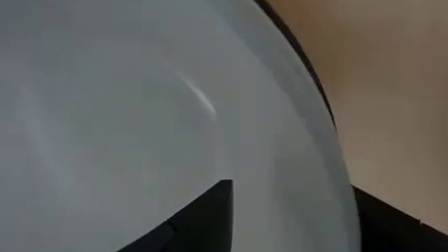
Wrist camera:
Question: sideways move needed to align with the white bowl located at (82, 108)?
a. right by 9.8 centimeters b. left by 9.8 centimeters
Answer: b.

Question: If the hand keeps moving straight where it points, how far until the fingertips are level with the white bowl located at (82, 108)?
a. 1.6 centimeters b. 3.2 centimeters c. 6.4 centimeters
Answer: c.

